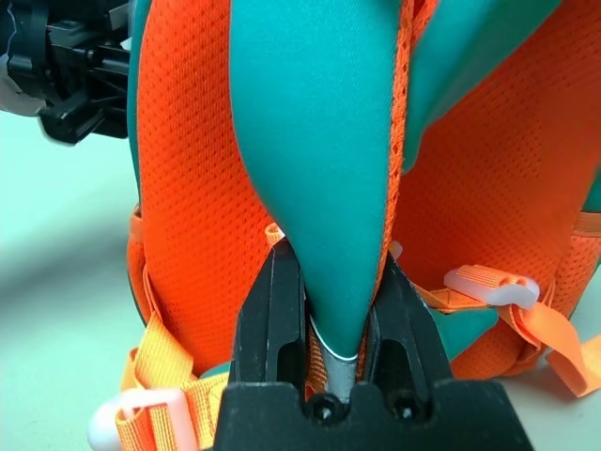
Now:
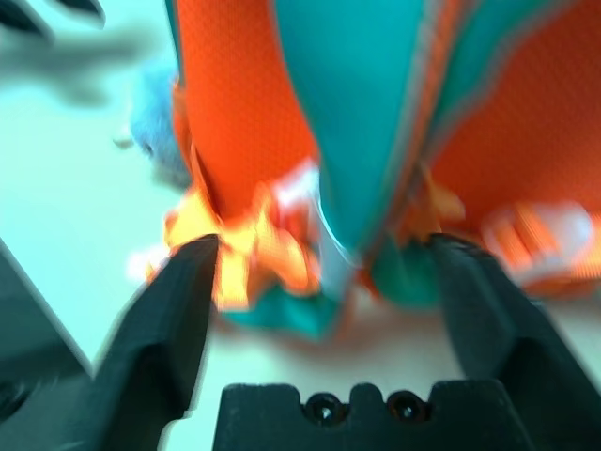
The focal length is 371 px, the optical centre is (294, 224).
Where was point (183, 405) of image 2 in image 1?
on the gripper
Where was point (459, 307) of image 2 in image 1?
on the gripper
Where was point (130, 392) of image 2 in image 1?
on the gripper
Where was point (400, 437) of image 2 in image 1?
on the gripper
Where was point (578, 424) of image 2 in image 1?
on the gripper
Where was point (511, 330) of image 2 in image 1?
on the gripper
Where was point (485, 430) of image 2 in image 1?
on the gripper
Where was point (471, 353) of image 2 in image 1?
on the gripper
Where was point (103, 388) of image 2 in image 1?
on the gripper
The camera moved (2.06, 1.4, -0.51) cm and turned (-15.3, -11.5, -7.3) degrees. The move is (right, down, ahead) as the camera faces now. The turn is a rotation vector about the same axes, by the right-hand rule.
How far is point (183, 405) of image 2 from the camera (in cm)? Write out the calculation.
In image 1: it moves with the camera, so can't triangulate
Depth by eye ≈ 8.6 cm
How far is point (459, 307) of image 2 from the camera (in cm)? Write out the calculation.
In image 1: it moves with the camera, so can't triangulate
Depth by eye ≈ 9.9 cm
